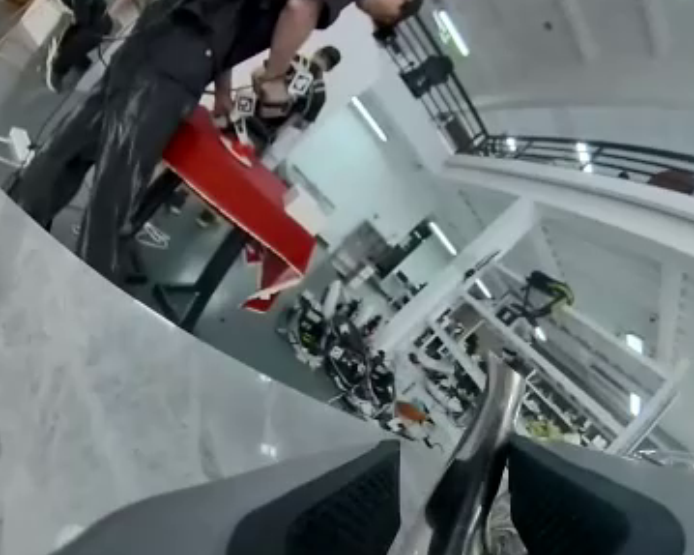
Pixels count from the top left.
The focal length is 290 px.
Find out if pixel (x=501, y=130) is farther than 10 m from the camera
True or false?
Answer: False.
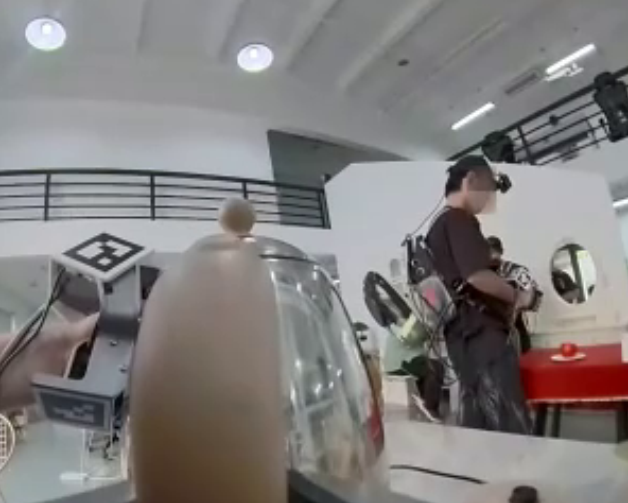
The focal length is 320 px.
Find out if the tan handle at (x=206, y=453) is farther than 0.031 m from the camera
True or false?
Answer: True.
